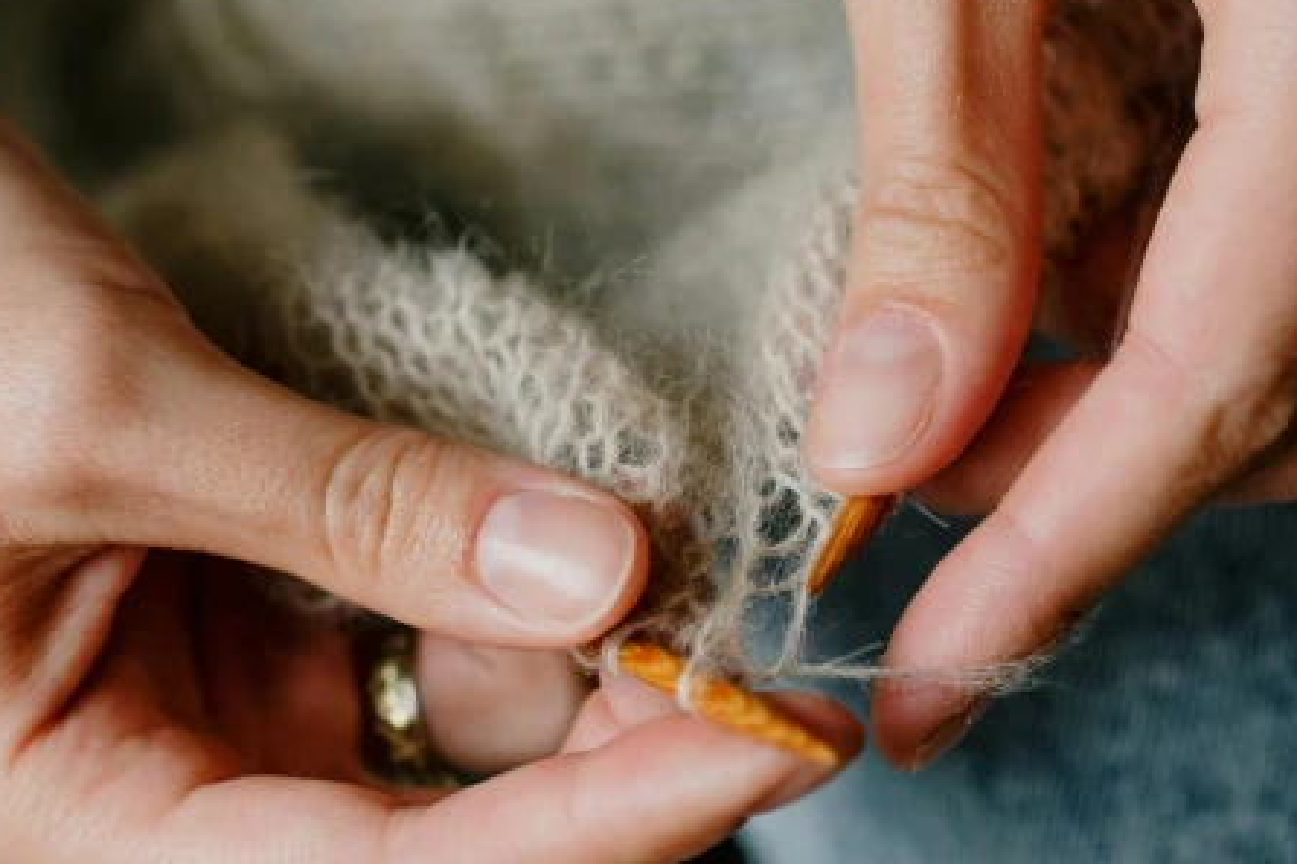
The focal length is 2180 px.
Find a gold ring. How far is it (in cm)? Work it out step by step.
Location: (396, 714)
Opposite edges: (376, 624), (414, 789)
Span in the image = √((414 - 376)² + (789 - 624)²) = 169 px
Actual span ≈ 1.6 cm
Depth = focal length · actual span / span in the image = 2180 · 1.6 / 169 = 20.6 cm
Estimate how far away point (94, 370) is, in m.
0.170
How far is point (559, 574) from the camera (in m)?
0.165
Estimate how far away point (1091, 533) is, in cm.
17.5
